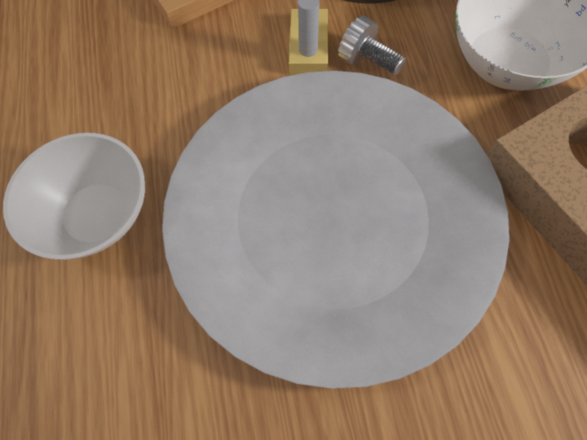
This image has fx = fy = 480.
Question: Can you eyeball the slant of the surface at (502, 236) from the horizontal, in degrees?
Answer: ~11 deg

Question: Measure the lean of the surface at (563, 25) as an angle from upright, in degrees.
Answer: ~33 deg

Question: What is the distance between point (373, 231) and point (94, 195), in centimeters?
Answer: ~21.4 cm

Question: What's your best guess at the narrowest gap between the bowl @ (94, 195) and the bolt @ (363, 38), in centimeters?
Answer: ~18.6 cm

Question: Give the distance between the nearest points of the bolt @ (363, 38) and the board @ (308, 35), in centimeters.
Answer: ~0.9 cm

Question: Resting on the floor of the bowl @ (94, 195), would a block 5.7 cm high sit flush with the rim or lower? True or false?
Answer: false

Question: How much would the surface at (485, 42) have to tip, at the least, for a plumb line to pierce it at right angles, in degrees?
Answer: ~0 deg

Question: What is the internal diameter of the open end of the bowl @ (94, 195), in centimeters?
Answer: ~9.1 cm

